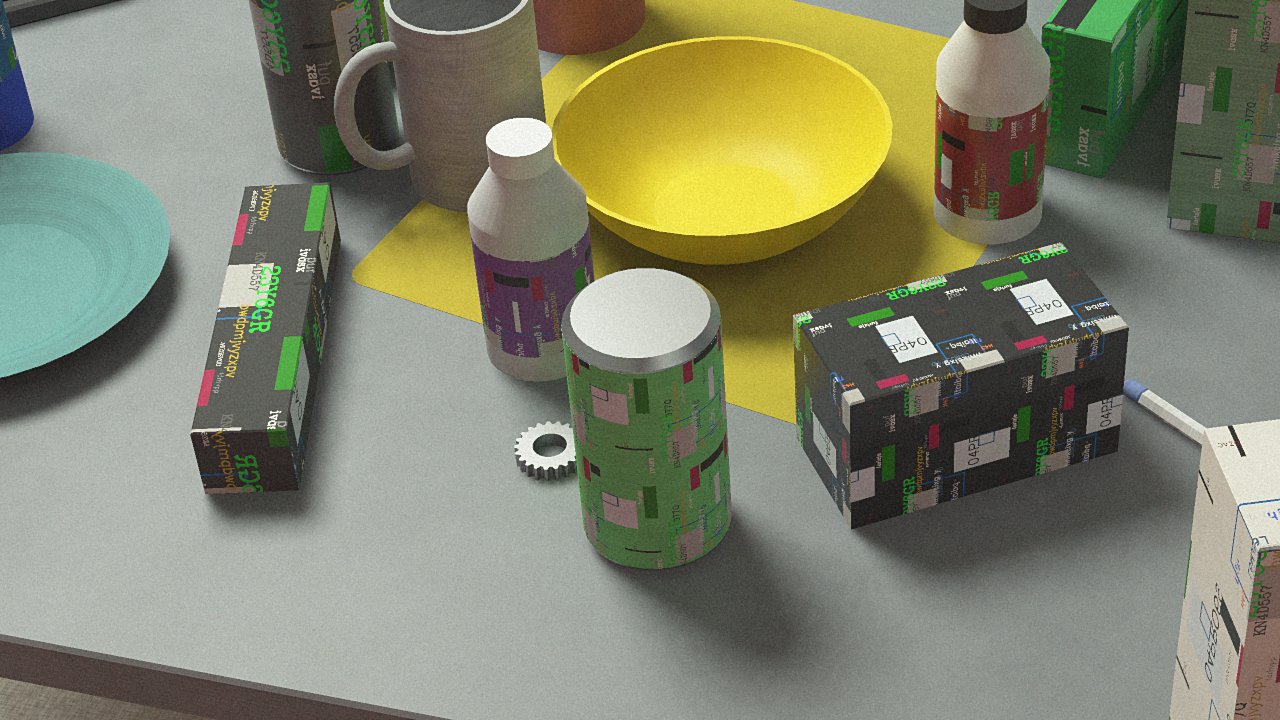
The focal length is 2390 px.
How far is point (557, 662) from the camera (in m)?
1.006
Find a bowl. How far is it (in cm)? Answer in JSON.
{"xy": [723, 146], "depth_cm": 126.6}
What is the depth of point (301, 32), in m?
1.218
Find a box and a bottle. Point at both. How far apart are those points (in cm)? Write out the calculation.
Box: at (958, 383), depth ≈ 101.9 cm
Bottle: at (991, 125), depth ≈ 115.3 cm
Offset in the image plane ≈ 12.7 cm
Depth offset = 115.3 - 101.9 = 13.4 cm
Straight-line distance = √(offset in the image plane² + depth offset²) = √(12.7² + 13.4²) = 18.5 cm
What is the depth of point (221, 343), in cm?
111.9
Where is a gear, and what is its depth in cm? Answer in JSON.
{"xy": [541, 440], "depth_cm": 110.5}
